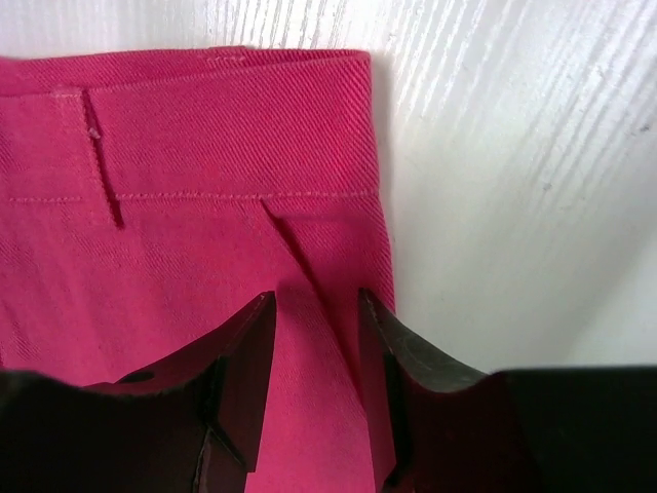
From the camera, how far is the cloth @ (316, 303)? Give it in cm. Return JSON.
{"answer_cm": 16.1}
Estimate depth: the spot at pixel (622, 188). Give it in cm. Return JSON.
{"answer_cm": 12.6}
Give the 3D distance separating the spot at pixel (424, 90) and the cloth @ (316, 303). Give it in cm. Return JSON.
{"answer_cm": 8.6}
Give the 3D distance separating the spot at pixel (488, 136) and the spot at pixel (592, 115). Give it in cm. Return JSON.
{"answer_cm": 3.0}
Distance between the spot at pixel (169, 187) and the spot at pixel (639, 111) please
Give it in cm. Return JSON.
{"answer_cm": 15.9}
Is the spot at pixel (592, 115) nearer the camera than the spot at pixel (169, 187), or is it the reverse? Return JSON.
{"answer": "spot at pixel (592, 115)"}
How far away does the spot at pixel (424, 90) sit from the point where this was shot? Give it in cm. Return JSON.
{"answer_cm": 12.6}
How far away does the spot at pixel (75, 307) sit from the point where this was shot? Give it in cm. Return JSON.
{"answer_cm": 19.3}
